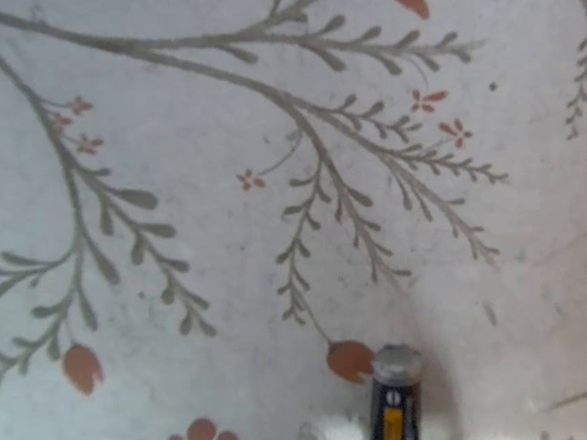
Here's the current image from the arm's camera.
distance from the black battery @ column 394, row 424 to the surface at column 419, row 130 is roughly 56 mm
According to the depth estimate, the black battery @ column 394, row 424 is 91 mm from the camera.
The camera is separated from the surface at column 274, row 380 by 102 mm.
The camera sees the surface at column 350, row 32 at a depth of 84 mm.
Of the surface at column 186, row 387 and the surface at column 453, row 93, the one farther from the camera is the surface at column 186, row 387.
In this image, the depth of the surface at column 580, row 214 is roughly 82 mm.
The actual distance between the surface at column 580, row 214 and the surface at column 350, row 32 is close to 56 mm.
